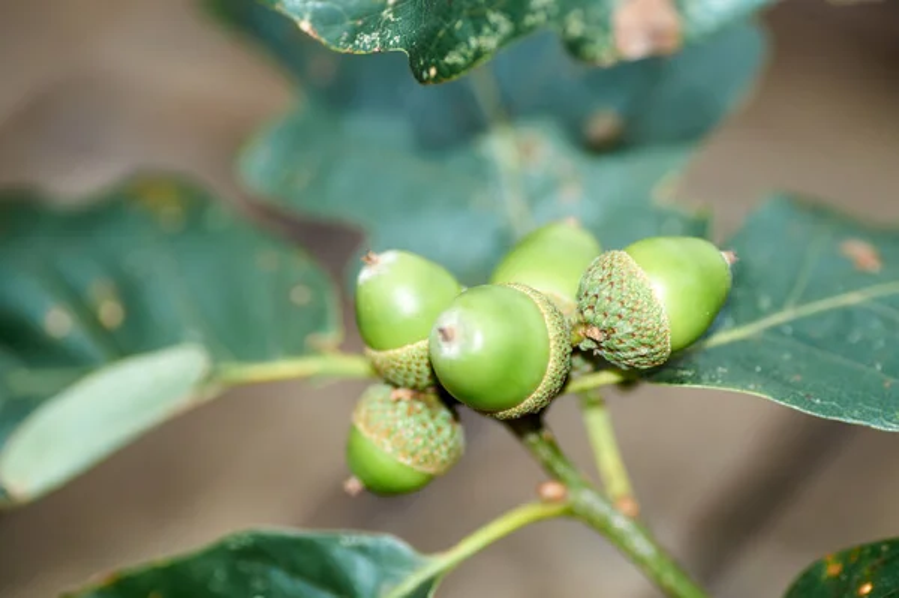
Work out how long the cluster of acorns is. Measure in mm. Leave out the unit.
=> 50
